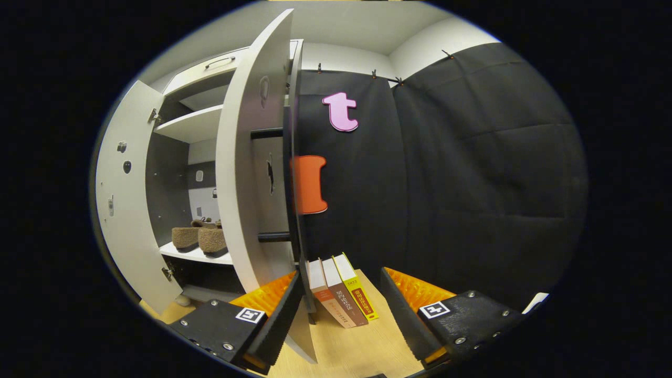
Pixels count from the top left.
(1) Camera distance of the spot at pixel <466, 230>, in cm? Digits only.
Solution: 54.8
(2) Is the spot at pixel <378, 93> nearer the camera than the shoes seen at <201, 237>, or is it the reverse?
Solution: shoes seen at <201, 237>
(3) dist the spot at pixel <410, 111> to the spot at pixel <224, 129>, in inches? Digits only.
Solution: 39.3
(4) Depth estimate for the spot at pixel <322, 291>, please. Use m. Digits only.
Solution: 0.356
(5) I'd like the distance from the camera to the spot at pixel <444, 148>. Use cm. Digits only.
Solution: 65.1
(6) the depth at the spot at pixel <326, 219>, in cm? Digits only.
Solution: 77.3
